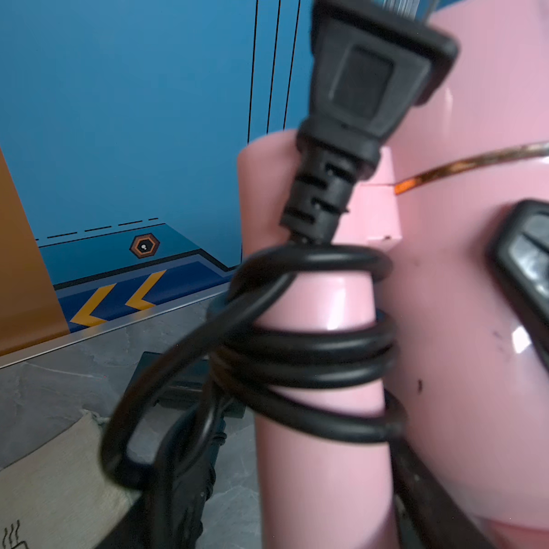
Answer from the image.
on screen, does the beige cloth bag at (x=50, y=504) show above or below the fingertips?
below
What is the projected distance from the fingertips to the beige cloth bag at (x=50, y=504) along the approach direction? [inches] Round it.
5 in
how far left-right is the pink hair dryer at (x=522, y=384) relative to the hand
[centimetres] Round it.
right 4 cm
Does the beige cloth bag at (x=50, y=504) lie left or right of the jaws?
left
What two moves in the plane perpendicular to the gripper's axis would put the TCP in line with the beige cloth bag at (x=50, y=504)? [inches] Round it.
left 10 in / down 11 in
